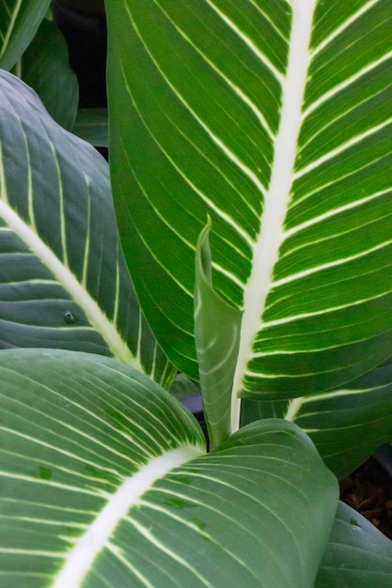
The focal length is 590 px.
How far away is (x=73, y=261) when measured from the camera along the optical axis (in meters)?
0.57

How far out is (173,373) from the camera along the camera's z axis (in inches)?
24.7

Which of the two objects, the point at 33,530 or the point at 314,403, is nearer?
the point at 33,530

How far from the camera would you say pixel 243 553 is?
29 centimetres

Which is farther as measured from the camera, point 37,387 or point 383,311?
point 383,311

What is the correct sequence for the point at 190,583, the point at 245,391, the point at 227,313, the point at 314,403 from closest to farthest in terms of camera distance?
the point at 190,583 < the point at 227,313 < the point at 245,391 < the point at 314,403

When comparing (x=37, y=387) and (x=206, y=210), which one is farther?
(x=206, y=210)

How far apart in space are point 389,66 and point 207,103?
112 millimetres

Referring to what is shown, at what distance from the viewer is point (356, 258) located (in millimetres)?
403

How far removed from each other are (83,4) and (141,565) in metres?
1.15

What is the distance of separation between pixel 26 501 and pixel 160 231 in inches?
8.9

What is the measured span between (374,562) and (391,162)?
0.36 meters

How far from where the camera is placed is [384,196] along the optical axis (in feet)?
1.24

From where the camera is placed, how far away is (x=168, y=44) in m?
0.37

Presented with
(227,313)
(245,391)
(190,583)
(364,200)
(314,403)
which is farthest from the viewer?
(314,403)

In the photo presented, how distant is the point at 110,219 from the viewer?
23.3 inches

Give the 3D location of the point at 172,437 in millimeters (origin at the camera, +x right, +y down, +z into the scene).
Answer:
(-18, 107, 440)

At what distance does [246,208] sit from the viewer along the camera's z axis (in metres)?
0.41

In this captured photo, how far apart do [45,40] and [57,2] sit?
0.58ft

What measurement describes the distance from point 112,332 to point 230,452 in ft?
0.72

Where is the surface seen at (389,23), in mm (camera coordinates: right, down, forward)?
(108, -151, 330)

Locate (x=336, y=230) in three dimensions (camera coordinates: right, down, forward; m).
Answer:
(0.09, -0.04, 0.40)

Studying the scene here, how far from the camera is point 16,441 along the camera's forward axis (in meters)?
0.30
